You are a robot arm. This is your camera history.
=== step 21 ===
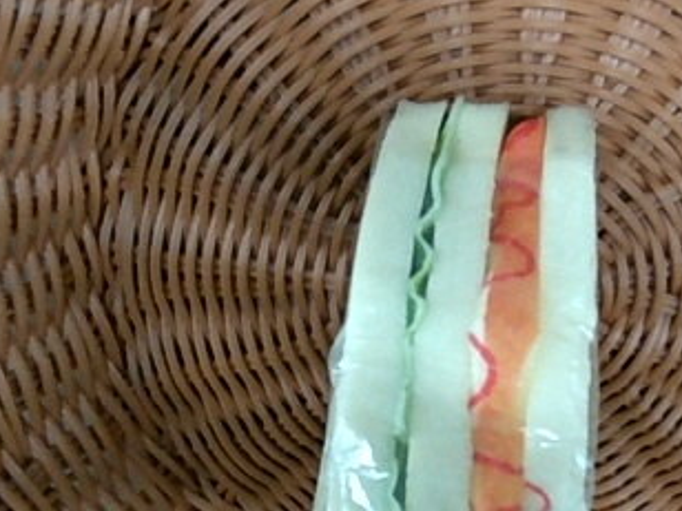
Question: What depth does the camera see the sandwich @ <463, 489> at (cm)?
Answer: 15.5 centimetres.

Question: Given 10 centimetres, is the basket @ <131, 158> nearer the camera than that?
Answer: Nope.

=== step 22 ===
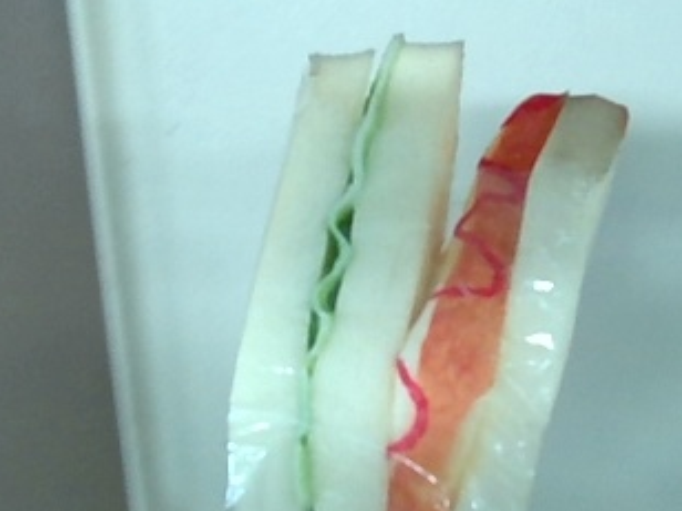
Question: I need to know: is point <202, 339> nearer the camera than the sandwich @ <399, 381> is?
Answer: Nope.

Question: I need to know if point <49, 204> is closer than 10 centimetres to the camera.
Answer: Nope.

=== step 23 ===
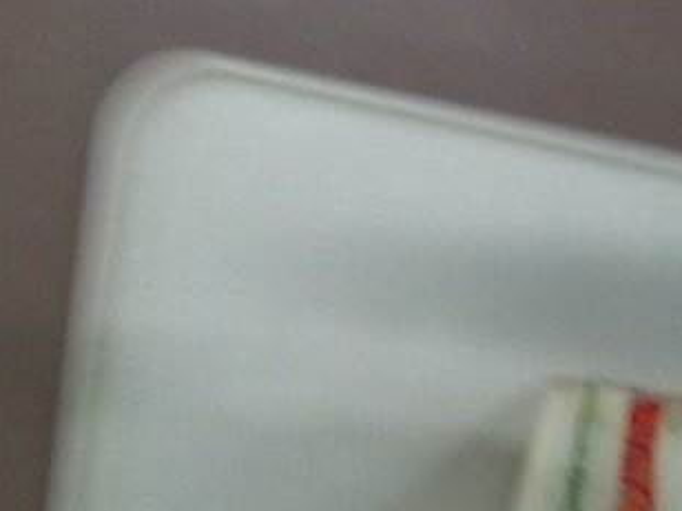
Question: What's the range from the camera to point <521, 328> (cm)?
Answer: 28.8 centimetres.

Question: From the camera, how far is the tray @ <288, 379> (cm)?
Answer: 30.8 centimetres.

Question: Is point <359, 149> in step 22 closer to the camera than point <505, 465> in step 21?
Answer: Yep.

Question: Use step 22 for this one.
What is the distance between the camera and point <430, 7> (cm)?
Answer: 25.0 centimetres.

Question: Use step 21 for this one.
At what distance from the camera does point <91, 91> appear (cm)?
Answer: 21.9 centimetres.

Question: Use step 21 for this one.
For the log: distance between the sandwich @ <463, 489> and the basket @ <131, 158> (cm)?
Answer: 12.8 centimetres.

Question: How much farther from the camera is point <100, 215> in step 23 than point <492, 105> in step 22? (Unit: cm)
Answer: 5.7 centimetres.

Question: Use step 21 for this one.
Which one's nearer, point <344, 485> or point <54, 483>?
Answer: Point <344, 485>.

